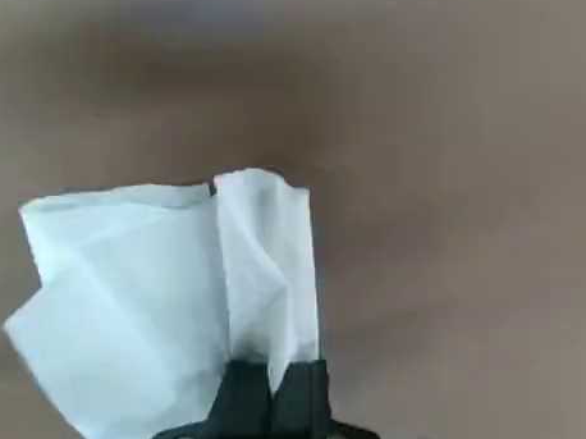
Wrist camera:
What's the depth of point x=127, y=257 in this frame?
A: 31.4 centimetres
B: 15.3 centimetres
B
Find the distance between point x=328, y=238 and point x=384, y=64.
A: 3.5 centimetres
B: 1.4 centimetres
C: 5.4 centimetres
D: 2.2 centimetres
C
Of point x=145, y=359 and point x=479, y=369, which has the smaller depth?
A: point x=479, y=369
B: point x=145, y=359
B
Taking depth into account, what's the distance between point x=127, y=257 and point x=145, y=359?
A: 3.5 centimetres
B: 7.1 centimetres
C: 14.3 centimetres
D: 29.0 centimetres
A
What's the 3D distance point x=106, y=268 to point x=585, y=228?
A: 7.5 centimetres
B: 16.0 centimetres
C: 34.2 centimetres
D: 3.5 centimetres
B
